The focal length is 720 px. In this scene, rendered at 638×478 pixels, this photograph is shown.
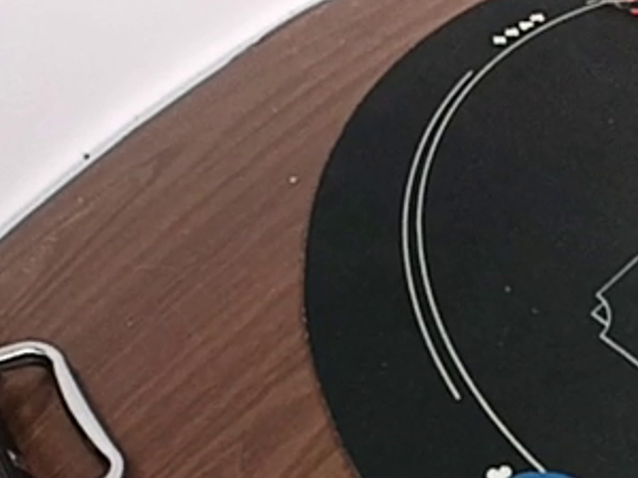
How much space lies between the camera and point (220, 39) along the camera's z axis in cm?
47.8

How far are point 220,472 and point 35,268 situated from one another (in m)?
0.184

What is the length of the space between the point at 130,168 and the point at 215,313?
0.137m

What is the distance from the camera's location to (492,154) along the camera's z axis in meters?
0.336

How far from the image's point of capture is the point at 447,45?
1.338 ft

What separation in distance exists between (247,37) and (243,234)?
0.191m

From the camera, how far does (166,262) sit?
0.351 m

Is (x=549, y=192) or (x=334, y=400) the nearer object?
(x=334, y=400)

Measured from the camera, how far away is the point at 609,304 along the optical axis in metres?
0.262

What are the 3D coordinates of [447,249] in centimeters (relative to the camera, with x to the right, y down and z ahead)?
(5.5, 0.4, 30.3)

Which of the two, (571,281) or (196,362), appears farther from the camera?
(196,362)

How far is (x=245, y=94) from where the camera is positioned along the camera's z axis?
16.94 inches

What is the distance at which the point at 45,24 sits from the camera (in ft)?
1.303

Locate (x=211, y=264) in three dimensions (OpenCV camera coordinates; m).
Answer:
(-0.051, 0.011, 0.340)

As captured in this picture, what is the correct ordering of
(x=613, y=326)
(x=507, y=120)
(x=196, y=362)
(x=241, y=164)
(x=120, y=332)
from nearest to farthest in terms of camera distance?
(x=613, y=326) < (x=196, y=362) < (x=120, y=332) < (x=507, y=120) < (x=241, y=164)

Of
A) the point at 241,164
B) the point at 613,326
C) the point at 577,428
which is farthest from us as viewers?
the point at 241,164

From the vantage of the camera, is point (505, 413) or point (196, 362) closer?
point (505, 413)

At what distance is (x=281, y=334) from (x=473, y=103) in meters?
0.161

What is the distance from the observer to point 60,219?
0.402 metres

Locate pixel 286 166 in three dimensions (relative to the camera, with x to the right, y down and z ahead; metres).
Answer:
(-0.017, -0.038, 0.373)

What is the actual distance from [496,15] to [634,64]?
0.096m

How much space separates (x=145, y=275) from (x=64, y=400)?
7.7 cm

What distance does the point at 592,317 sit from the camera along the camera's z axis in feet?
0.856
